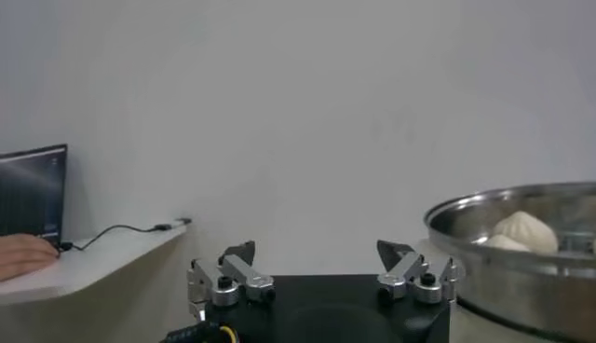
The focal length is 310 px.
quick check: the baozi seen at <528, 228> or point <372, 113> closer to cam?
The baozi seen at <528, 228>, it seems.
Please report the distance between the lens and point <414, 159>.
66.6 cm.
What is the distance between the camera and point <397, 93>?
About 65.8 cm from the camera.
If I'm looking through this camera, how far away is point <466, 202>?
45.0 cm.
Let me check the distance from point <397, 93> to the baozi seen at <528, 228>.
I'd say 37.2 cm.
